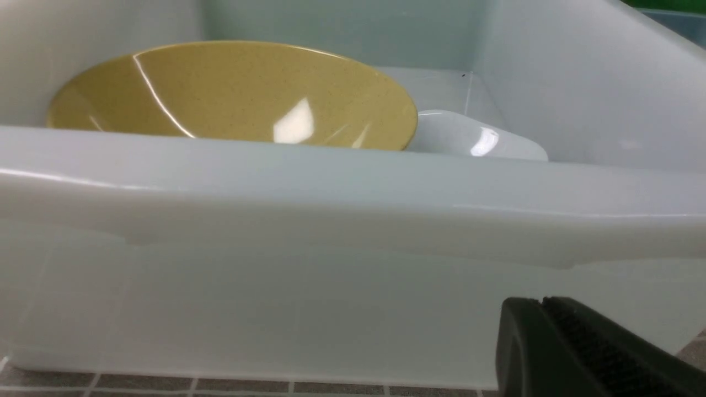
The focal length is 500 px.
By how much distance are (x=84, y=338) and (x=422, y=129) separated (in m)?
0.265

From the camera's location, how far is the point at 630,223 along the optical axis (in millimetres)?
130

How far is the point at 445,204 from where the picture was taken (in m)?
0.125

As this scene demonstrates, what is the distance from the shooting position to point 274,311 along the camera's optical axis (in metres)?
0.183

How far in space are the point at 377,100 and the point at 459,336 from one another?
0.195 metres

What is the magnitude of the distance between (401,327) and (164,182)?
0.345 ft

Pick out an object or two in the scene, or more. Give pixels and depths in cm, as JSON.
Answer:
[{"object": "white box", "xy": [353, 209], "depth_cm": 12.3}]

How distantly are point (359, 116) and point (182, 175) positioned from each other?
233 mm

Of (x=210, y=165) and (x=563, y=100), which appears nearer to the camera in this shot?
(x=210, y=165)

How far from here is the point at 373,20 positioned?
0.569 meters

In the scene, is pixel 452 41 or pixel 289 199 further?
pixel 452 41

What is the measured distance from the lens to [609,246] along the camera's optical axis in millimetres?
133

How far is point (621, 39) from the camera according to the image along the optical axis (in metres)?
0.274

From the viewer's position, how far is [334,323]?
0.187 m

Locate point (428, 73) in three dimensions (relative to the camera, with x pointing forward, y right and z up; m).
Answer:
(0.602, 0.089, 0.159)

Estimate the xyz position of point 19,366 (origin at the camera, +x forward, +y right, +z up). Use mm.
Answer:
(228, -154, -74)

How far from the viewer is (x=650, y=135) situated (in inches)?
9.42

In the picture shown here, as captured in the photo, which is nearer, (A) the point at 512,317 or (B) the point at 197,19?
(A) the point at 512,317
